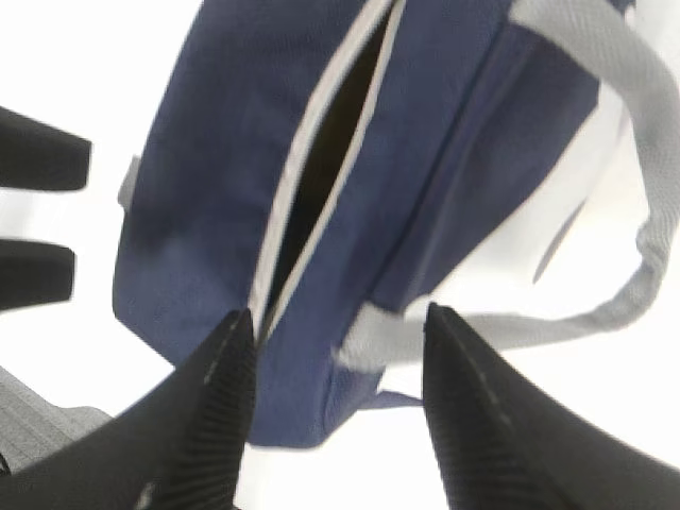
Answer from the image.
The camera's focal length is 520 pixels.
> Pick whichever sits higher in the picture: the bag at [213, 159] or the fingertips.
the bag at [213, 159]
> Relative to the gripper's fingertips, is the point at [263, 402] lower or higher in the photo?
lower
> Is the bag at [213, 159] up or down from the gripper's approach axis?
up
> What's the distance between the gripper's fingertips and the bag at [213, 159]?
3.1 inches
